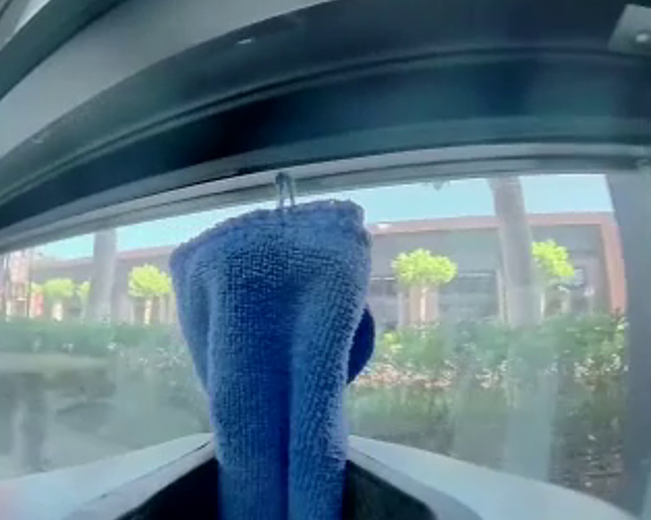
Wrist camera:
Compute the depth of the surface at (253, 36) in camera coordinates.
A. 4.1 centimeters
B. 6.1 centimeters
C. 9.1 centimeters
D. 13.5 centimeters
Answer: C
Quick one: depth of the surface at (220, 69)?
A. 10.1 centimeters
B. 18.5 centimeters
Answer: A
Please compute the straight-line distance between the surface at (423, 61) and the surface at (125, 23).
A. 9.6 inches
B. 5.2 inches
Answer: B
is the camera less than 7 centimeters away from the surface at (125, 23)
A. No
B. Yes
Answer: A
